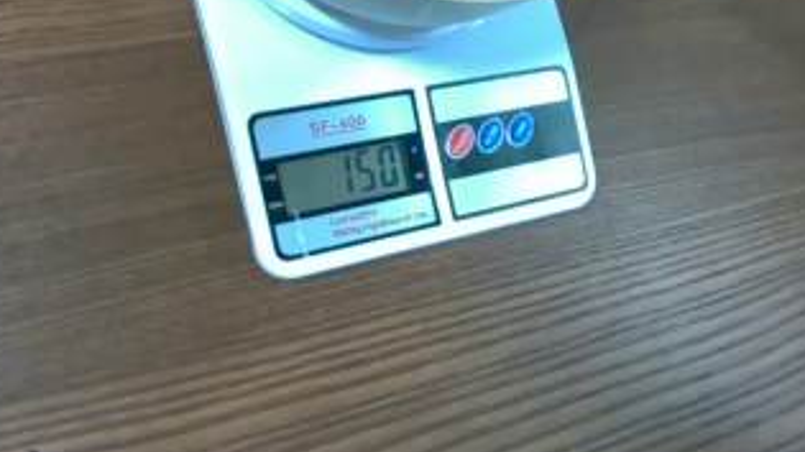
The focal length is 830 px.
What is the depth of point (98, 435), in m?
0.284
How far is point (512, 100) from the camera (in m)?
0.348
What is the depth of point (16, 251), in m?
0.283
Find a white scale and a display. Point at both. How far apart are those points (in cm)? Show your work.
White scale: at (410, 136), depth ≈ 32.8 cm
Display: at (346, 177), depth ≈ 31.6 cm
Offset across the image ≈ 2.9 cm
Depth offset = 32.8 - 31.6 = 1.2 cm
Total distance = sqrt(offset across the image^2 + depth offset^2) = sqrt(2.9^2 + 1.2^2) = 3.1 cm
